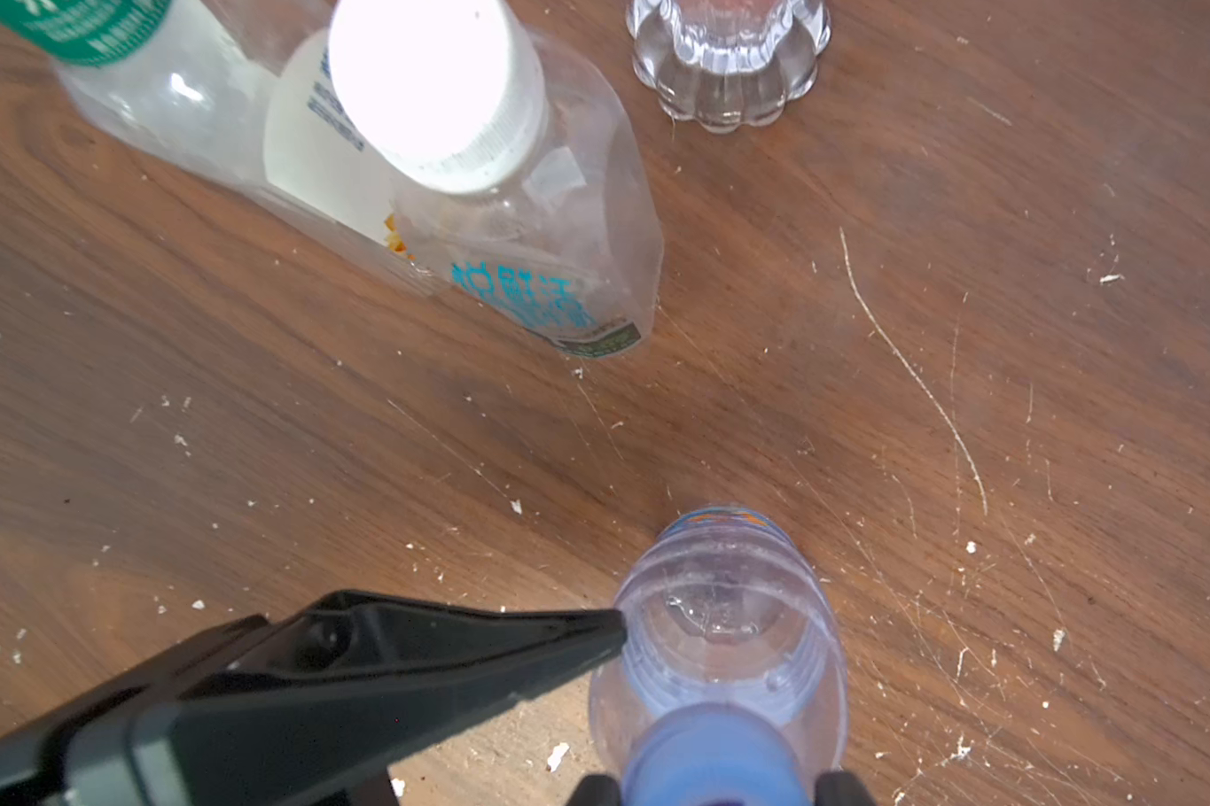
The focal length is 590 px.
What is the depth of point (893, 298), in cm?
29.4
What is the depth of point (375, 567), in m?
0.288
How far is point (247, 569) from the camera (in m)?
0.288
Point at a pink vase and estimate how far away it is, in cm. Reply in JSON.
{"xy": [725, 13], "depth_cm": 23.2}
